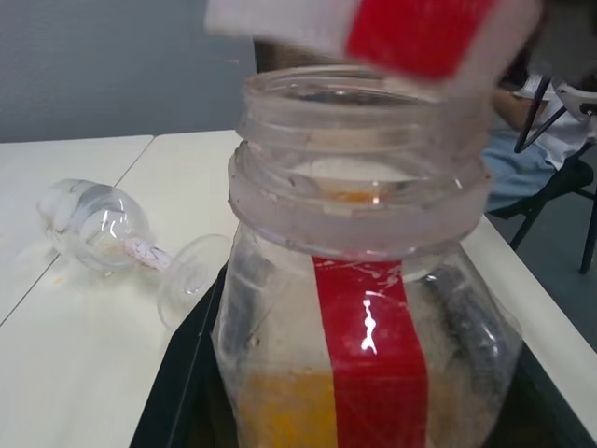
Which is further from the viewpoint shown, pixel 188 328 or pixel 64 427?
pixel 64 427

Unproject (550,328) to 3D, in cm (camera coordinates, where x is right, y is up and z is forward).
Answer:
(17.4, -7.1, 25.1)

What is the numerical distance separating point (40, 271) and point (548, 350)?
1.290ft

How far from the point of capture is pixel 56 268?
1.026ft

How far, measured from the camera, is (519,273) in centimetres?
29.7

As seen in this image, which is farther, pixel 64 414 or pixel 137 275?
pixel 137 275

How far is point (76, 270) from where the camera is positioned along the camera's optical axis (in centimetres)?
31.0

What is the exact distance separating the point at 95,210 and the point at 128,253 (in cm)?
4.3

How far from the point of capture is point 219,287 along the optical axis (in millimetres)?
74

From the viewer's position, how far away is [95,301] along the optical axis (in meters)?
0.279

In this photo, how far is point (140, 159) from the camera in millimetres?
497

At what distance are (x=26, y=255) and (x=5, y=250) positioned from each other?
0.092 feet

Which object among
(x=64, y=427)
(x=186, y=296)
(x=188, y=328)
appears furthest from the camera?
(x=186, y=296)

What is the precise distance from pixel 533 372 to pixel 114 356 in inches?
9.76

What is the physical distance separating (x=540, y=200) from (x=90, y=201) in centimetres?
110.7

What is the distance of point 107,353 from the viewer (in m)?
0.244

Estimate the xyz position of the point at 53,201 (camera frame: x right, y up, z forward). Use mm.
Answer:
(-191, 19, 284)

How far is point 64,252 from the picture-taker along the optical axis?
29.4 centimetres

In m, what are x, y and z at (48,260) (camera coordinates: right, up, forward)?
(-0.221, -0.031, 0.322)

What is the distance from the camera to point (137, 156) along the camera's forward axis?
0.506 meters

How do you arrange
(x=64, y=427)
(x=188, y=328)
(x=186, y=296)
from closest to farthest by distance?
(x=188, y=328) < (x=64, y=427) < (x=186, y=296)

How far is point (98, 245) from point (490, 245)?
32.2 centimetres

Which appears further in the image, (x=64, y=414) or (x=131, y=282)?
(x=131, y=282)
